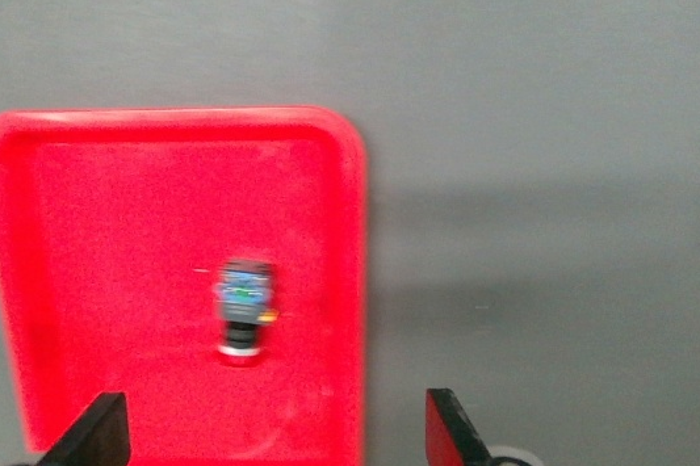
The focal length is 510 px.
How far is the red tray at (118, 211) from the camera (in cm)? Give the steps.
True span ~ 26.9 cm
Edge pixels: (3, 315), (361, 315)
Span in pixels = 361 - 3 = 358 px
Distance = focal length * true span / span in pixels = 510 * 26.9 / 358 = 38.3 cm
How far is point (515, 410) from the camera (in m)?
0.412
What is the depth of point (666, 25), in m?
0.330
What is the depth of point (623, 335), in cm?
39.0
